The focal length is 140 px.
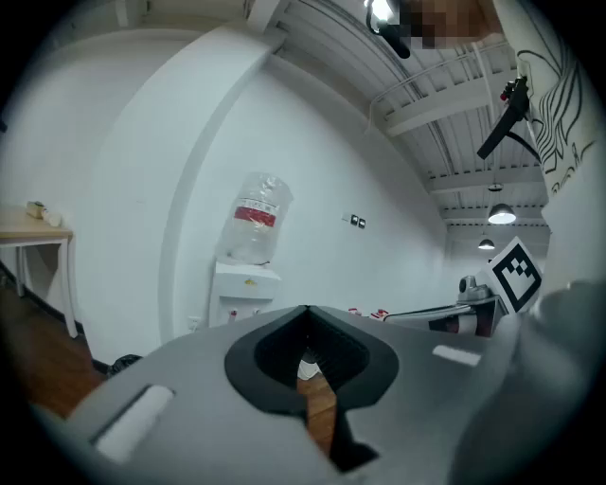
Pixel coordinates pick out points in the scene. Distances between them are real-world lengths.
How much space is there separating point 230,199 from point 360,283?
1.357m

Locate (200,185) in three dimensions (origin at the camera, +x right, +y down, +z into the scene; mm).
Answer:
(-592, -316, 681)

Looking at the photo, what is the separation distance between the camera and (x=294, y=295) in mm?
1026

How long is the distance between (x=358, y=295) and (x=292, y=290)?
0.762 metres

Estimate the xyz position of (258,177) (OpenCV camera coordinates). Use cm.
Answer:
(-21.9, -30.1, 63.2)

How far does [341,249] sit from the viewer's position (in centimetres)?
122.5

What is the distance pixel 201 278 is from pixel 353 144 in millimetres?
1751

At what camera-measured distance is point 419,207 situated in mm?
2151

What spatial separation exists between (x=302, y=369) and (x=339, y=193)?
1.441 meters

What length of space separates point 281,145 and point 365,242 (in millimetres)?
1151

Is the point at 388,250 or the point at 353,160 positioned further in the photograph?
the point at 388,250

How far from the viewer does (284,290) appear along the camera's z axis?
98.3cm

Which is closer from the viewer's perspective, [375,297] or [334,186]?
[334,186]

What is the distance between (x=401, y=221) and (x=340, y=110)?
1.605 m

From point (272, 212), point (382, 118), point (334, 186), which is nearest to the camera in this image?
point (272, 212)

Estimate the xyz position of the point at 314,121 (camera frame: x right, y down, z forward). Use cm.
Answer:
(9.5, -104.6, 104.2)

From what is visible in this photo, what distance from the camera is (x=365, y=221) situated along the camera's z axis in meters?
1.370

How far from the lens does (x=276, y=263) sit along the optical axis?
3.096 feet

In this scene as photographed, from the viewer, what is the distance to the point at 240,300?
0.557m

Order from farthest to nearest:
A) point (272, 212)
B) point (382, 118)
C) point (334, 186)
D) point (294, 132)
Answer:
point (382, 118) → point (334, 186) → point (294, 132) → point (272, 212)

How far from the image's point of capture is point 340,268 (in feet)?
4.032

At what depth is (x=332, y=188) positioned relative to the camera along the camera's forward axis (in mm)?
1158

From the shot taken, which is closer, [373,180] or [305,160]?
[305,160]
